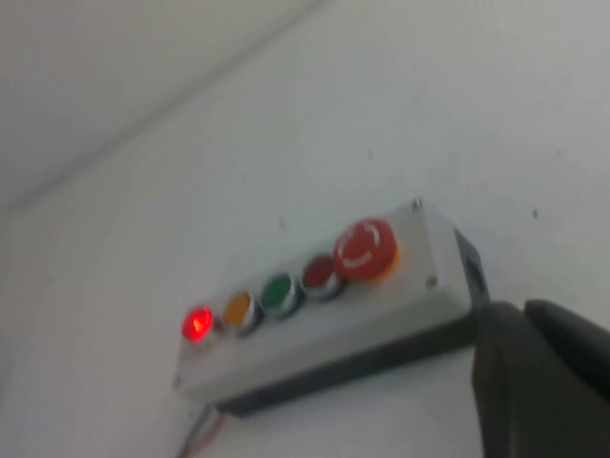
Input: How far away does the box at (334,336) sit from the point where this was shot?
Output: Depth: 12.8 in.
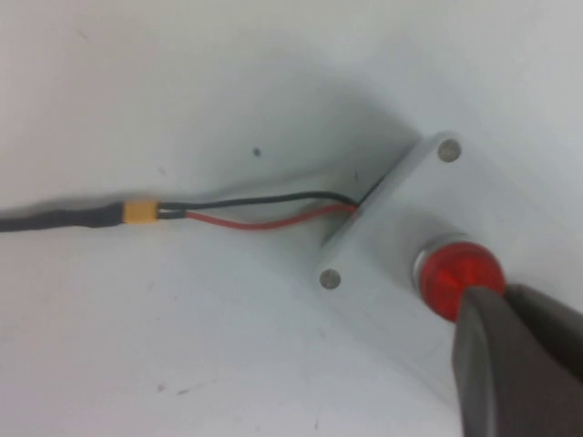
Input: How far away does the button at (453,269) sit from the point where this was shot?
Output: Depth: 6.9 in.
